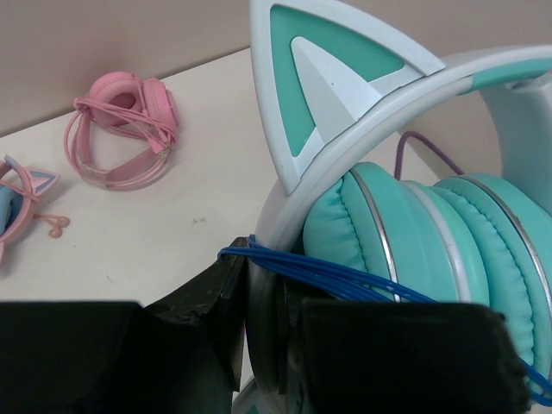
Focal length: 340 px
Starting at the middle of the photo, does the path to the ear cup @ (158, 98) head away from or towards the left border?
Towards.

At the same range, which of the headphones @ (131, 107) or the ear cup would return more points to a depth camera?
The headphones.

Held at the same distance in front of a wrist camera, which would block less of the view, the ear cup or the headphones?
The ear cup.

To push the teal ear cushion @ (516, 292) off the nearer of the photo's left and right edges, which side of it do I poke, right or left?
Left.

